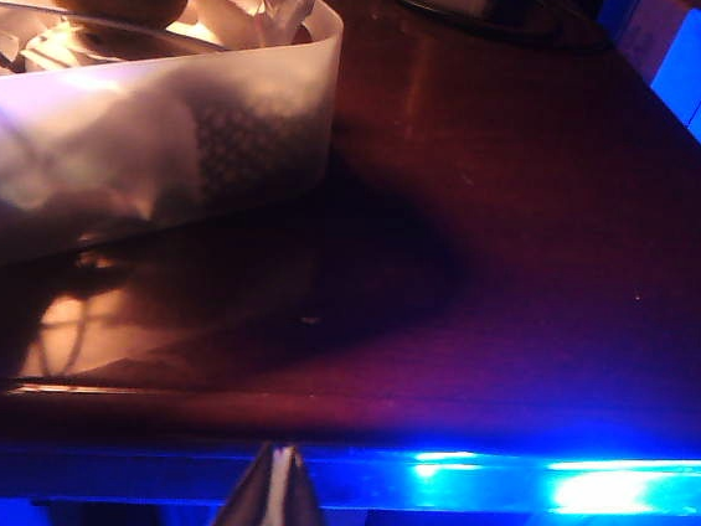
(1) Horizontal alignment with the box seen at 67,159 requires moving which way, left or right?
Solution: left
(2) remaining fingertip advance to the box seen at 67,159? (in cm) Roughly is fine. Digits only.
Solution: 14
